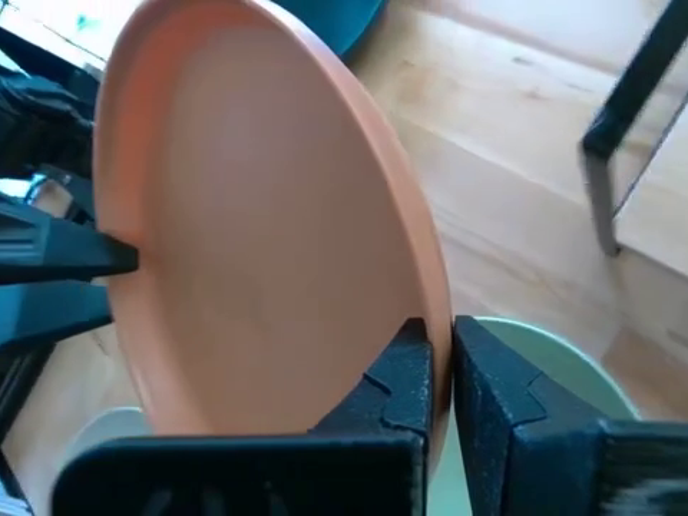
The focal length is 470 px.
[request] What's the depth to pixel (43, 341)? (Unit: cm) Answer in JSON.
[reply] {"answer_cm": 23.8}
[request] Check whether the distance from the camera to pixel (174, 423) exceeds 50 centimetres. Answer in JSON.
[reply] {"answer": false}
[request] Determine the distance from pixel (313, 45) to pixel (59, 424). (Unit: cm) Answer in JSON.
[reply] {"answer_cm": 54.9}
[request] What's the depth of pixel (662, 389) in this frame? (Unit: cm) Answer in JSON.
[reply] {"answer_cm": 24.8}
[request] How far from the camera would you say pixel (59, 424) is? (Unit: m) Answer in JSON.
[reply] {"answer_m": 0.517}
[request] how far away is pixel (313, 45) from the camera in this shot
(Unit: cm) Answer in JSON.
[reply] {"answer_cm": 10.7}
